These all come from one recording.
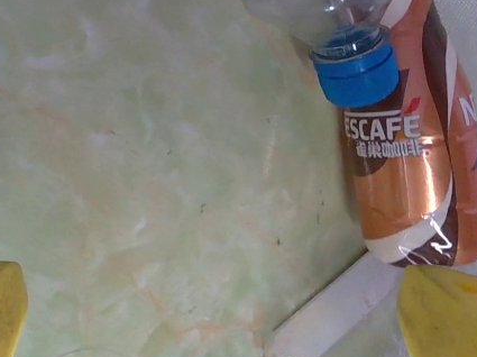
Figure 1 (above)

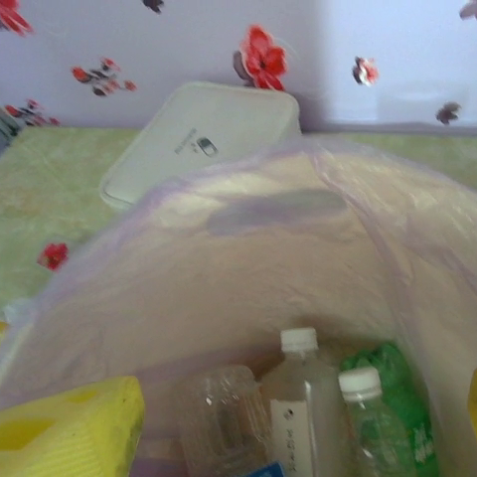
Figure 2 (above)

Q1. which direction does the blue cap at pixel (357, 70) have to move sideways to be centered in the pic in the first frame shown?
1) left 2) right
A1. 1

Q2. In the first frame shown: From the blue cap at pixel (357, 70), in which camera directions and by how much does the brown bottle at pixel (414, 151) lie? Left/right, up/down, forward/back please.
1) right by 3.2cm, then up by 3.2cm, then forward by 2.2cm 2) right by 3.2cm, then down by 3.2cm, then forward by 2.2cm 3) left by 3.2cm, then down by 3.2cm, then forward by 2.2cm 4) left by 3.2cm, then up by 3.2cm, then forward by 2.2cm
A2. 2

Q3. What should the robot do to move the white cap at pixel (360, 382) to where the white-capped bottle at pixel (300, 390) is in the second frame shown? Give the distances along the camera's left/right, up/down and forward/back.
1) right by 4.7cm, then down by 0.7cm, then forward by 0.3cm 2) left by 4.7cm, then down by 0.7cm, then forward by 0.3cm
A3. 2

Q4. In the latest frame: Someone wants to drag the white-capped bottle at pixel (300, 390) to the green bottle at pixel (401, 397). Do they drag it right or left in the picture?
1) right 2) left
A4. 1

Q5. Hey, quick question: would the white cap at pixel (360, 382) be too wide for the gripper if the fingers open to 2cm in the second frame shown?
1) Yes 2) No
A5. 1

